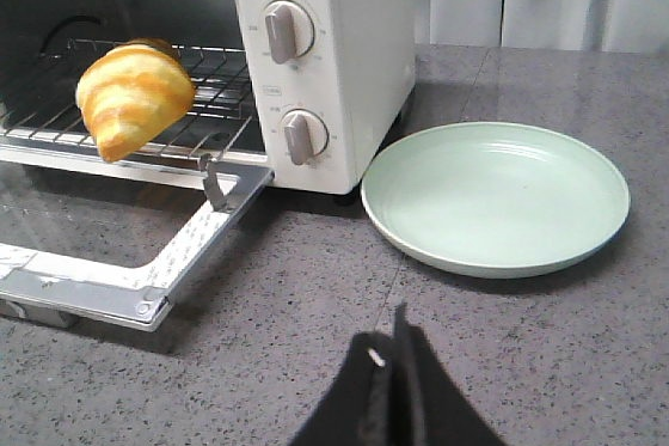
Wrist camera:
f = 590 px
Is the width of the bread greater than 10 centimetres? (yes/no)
no

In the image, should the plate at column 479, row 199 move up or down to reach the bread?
up

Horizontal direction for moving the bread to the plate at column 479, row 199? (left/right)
right

